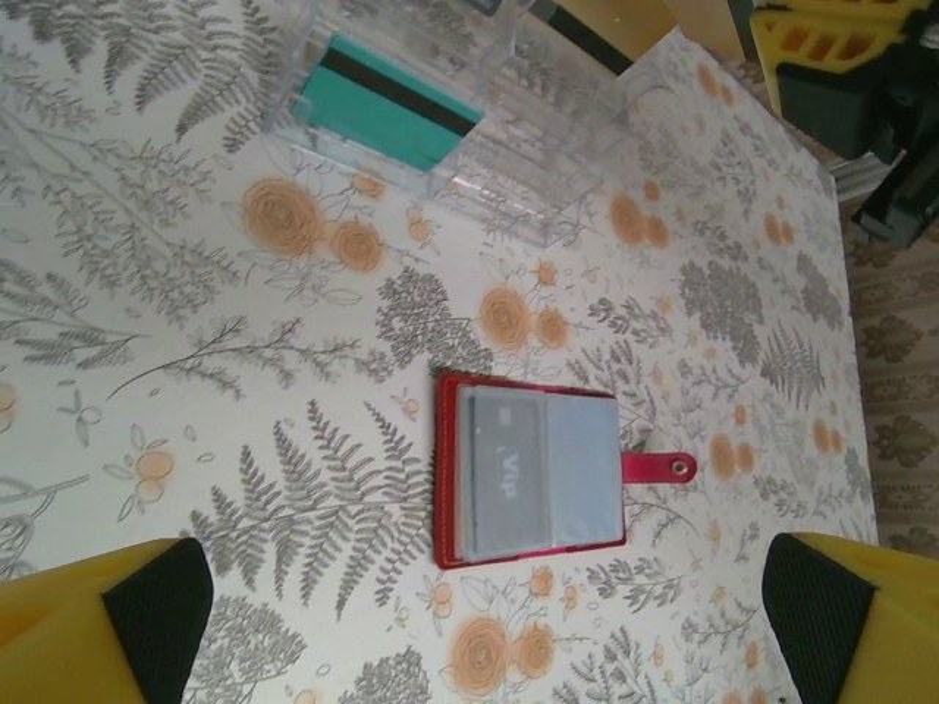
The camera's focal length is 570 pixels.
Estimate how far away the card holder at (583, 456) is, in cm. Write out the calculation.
Actual size ≈ 10.2 cm
Opposite edges: (563, 552), (566, 388)
Size in the image = √((566 - 563)² + (552 - 388)²) = 164 px
Distance = focal length × actual size / size in the image = 570 × 10.2 / 164 = 35.5 cm
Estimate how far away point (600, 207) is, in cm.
44.9
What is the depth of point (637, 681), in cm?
37.9
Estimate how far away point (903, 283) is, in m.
0.784
